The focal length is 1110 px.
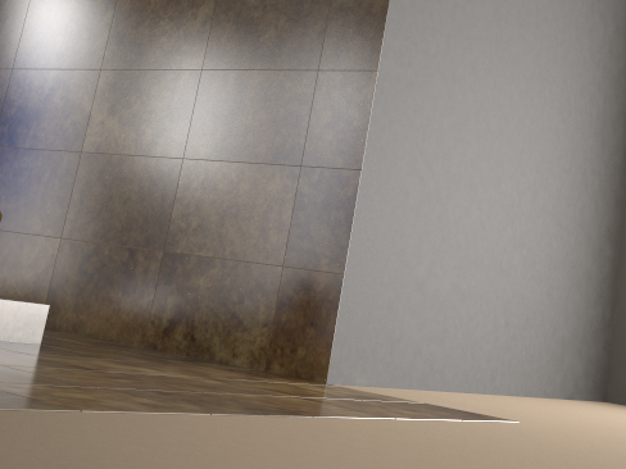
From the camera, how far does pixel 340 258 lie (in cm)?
388

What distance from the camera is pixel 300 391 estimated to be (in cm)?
332

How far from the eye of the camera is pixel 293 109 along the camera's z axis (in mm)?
4115

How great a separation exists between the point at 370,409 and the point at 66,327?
1.95 m

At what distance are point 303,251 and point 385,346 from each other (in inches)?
18.1

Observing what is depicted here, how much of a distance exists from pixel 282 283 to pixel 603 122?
222cm

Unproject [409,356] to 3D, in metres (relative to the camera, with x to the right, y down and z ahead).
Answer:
(0.36, 0.44, 4.22)

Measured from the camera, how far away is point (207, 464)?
1670mm

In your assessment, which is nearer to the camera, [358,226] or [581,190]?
[358,226]

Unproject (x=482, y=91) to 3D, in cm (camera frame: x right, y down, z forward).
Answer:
(69, -58, 449)

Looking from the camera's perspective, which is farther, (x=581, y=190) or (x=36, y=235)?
(x=581, y=190)

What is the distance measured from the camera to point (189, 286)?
4.28 m

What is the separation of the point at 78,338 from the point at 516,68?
2.05m

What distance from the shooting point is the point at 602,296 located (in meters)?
5.55

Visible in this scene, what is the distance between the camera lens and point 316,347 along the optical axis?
3.88 meters

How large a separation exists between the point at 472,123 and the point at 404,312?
82 cm

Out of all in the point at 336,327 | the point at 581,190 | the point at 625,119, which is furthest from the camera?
the point at 625,119

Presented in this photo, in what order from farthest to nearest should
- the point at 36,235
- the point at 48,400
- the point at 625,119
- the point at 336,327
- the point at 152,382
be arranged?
the point at 625,119 → the point at 36,235 → the point at 336,327 → the point at 152,382 → the point at 48,400

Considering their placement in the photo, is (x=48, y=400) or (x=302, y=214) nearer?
(x=48, y=400)

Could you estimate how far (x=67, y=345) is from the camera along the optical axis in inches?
152

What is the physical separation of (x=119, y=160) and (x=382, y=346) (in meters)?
1.36

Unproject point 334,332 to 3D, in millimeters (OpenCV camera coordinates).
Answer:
(77, 317, 3847)

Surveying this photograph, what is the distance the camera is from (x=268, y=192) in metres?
4.12
